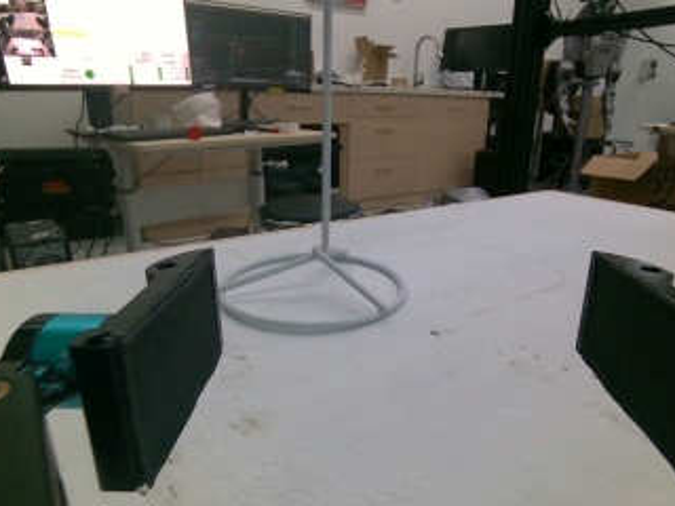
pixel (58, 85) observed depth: 1.46 m
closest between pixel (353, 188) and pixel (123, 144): Pixel (123, 144)
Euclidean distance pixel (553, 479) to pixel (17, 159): 2.78 m
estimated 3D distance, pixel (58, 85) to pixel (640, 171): 2.32 m
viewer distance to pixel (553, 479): 0.17 m
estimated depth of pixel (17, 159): 2.32 m
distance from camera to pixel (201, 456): 0.19 m
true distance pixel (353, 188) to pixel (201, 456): 3.01 m
